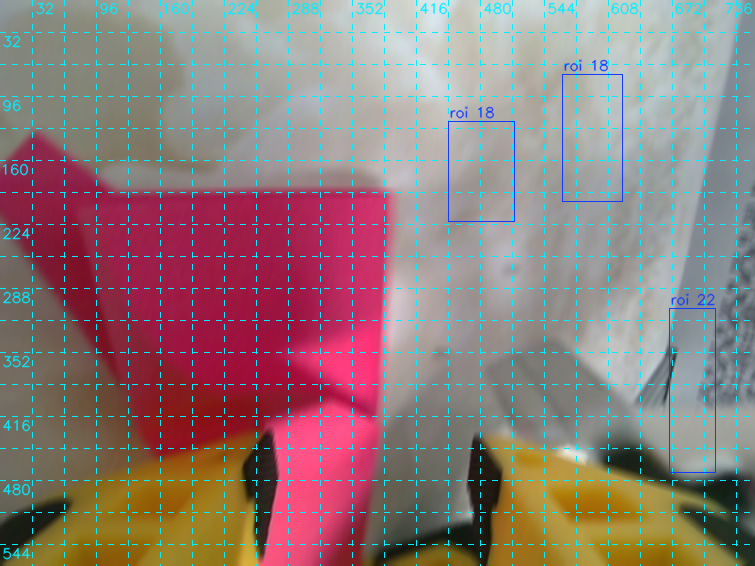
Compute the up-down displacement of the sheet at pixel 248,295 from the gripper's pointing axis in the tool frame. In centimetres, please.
up: 3.3
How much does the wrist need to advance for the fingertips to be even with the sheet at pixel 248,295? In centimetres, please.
0.7
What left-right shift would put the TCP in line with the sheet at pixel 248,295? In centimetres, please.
left: 2.3
